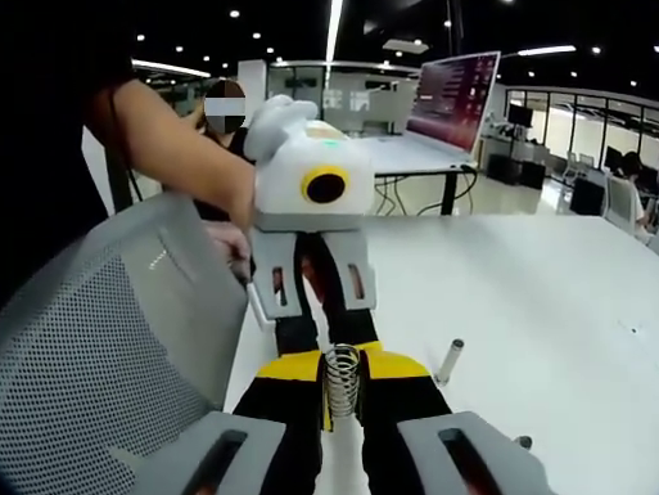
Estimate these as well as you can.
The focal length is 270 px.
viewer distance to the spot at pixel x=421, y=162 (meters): 0.468
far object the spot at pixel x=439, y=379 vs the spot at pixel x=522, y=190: spot at pixel x=522, y=190
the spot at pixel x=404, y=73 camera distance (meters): 4.643
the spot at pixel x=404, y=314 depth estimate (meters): 0.329
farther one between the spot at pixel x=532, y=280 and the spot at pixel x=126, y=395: spot at pixel x=532, y=280
